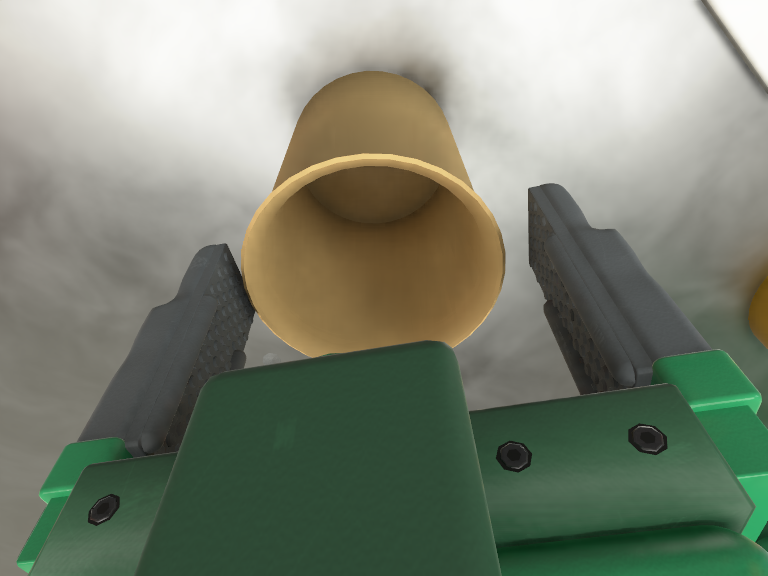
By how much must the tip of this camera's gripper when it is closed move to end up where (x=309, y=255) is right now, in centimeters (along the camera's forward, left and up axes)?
(4.4, 3.0, 0.2)

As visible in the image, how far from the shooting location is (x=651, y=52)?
20.5cm

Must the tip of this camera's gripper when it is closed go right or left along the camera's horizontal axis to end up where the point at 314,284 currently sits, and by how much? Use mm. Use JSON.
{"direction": "left", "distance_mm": 27}

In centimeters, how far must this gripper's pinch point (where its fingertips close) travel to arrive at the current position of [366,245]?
7.5

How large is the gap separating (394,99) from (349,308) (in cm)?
8.1

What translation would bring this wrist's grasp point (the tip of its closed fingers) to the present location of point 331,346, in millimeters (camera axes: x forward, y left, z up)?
(15, 18, -33)

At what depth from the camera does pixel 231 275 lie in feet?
0.50

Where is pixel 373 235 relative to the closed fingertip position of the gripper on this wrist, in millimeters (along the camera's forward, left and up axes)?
(82, 4, 14)

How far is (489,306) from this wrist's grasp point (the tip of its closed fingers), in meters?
0.04

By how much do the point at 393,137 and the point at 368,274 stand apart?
3.12 inches

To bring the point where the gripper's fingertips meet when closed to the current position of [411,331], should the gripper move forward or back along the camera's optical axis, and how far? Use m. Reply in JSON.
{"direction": "forward", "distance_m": 0.022}

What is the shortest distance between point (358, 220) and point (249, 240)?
113 millimetres

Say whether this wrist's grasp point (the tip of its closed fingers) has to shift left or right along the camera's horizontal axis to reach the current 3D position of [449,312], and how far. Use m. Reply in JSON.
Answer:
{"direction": "right", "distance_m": 0.025}

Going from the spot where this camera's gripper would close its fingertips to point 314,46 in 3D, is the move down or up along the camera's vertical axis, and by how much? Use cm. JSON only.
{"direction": "up", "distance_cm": 8.9}

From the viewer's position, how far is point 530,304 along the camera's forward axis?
0.29 m

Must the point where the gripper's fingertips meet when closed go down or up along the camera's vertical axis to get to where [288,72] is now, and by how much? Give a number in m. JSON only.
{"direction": "up", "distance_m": 0.081}

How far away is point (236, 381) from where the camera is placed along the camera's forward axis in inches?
2.23

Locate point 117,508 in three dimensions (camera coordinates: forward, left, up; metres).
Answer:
(0.072, 0.040, -0.033)

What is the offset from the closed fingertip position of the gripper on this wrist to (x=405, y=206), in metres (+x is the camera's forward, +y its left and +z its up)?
(0.086, -0.012, 0.029)

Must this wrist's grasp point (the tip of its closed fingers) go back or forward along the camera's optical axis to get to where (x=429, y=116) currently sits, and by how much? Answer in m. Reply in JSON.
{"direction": "forward", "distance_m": 0.021}
